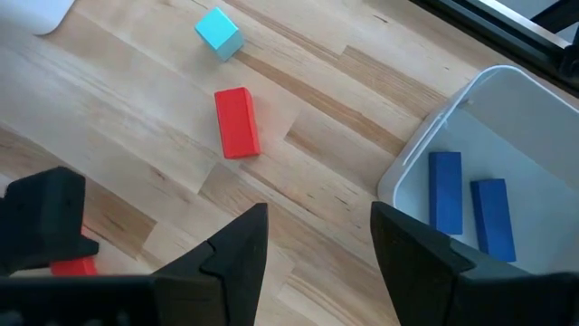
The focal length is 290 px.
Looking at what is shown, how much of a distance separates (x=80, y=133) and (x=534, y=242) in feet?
1.52

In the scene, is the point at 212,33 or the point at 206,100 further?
the point at 206,100

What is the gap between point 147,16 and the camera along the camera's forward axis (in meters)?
0.30

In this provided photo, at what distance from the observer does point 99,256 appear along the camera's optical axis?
0.947 ft

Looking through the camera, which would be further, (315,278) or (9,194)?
(315,278)

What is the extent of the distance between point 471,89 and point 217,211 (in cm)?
25.4

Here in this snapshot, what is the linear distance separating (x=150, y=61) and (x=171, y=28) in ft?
0.13

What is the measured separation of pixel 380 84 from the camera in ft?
0.96

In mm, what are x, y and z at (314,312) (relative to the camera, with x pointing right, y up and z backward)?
(18, -145, -283)

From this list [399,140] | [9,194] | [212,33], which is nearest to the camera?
[9,194]

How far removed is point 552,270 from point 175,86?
0.41m

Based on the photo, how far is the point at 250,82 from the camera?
294 mm

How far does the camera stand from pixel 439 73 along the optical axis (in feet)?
0.95

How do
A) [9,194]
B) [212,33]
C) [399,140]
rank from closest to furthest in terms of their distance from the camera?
[9,194] → [212,33] → [399,140]

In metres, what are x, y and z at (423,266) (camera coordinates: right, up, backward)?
(0.031, -0.025, -0.070)

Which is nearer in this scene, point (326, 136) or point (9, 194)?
point (9, 194)

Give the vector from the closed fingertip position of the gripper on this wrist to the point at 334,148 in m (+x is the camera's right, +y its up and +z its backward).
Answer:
(0.028, 0.034, -0.181)

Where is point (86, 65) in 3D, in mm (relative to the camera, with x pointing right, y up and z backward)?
(-215, 101, -297)

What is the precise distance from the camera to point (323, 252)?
0.938ft

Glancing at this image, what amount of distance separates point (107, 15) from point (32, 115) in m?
0.13

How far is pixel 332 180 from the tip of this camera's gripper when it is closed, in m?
0.18

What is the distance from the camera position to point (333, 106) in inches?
11.48

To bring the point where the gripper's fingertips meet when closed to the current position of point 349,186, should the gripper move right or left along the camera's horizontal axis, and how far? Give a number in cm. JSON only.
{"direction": "right", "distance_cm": 4.3}

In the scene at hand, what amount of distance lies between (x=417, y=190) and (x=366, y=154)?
0.06 metres

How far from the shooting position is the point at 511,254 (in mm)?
265

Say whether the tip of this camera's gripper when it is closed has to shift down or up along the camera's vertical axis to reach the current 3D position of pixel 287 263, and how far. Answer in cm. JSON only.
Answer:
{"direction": "down", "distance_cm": 7.9}

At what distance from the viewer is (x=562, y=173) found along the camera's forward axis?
0.27m
